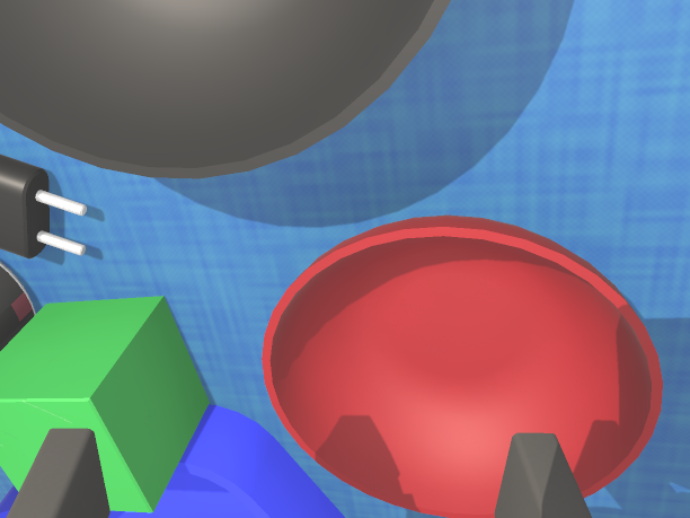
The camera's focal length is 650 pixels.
Input: Camera-to-plug at pixel (x=9, y=203) range? Round it. Reply in plain English.
Output: The estimated depth of the plug at pixel (x=9, y=203) from the camera is 0.24 m.
Input: What's the distance between the plug at pixel (x=9, y=203) and the box at pixel (x=97, y=387)? Round it. Reply in plain English.
Output: The actual distance between the plug at pixel (x=9, y=203) and the box at pixel (x=97, y=387) is close to 0.08 m.
Input: What's the camera depth reading for the box at pixel (x=97, y=387)? Round it. Reply in plain English.
Output: From where the picture was taken, the box at pixel (x=97, y=387) is about 0.22 m away.
Input: I want to know how far the bowl at pixel (x=458, y=362) is from the camera. Round it. Reply in plain English.
Output: The photo places the bowl at pixel (x=458, y=362) at a depth of 0.25 m.
Input: please estimate depth for point (x=558, y=335)
Round it. Reply in plain English.
Output: Along the camera's viewing axis, point (x=558, y=335) is 0.23 m out.
Input: Determine whether point (x=511, y=323) is positioned at a distance of less than 0.4 m from the camera. Return a boolean.
Output: True
Input: What's the camera's distance to point (x=221, y=20)? Round it. Reply in plain English.
Output: The photo places point (x=221, y=20) at a depth of 0.19 m.
